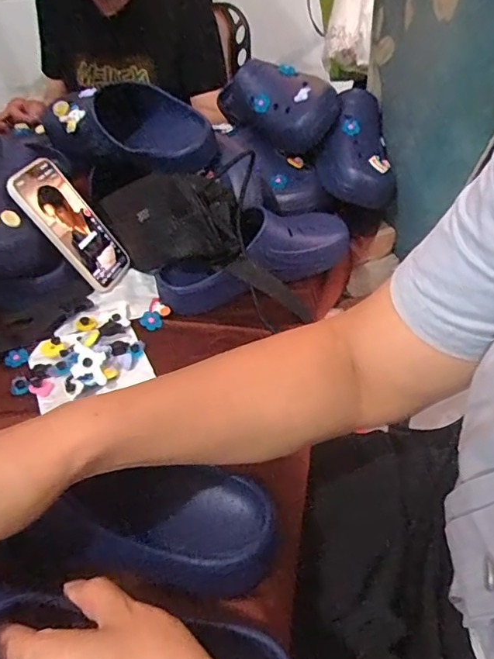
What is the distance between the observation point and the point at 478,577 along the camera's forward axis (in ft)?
0.782

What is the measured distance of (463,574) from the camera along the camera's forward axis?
25.3 cm

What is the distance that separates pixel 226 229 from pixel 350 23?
2.439 feet

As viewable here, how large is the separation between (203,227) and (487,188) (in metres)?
0.392

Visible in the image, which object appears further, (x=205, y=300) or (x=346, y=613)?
(x=205, y=300)

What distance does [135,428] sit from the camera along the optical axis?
296 mm

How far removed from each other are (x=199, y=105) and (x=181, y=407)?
95.9 cm

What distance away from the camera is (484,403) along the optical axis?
261 mm

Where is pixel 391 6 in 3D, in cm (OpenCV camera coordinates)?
(21.4, -47.6, 76.5)

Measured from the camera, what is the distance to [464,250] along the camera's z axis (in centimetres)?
27.2

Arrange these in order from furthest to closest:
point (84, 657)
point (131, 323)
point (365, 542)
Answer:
point (131, 323)
point (365, 542)
point (84, 657)

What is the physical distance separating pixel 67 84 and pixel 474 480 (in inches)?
55.51

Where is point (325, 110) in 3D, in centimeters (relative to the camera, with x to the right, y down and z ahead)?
(11.5, -31.9, 74.7)

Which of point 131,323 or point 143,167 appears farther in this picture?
point 143,167

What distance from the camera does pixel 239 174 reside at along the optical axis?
0.707 metres

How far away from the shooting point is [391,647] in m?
0.372

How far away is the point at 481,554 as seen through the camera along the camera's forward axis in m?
0.239

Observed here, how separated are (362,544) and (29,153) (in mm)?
623

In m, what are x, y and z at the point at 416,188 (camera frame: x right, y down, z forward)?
(0.242, -0.200, 0.721)

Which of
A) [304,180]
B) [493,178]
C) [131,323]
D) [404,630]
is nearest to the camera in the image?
[493,178]

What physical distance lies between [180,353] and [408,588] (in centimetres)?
32.4

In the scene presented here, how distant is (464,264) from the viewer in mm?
273

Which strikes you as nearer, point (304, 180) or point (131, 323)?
point (131, 323)
